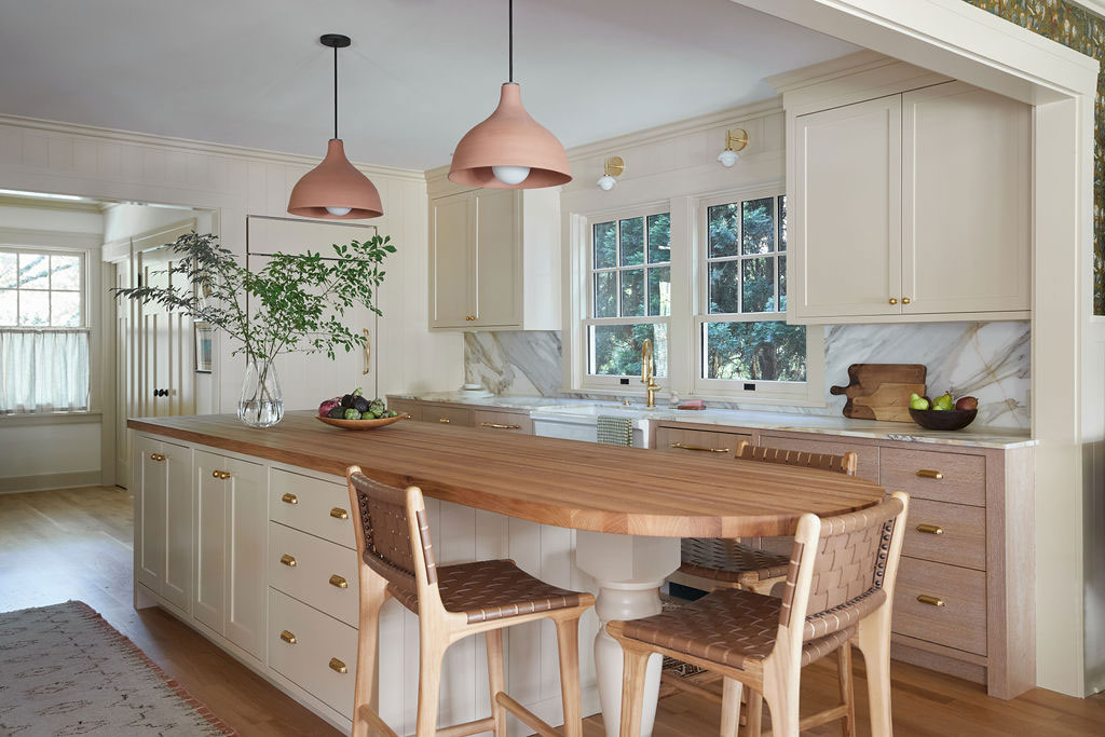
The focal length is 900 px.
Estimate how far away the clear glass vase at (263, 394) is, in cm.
367.8
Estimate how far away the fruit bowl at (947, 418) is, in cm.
348.6
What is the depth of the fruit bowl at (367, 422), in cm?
354.2
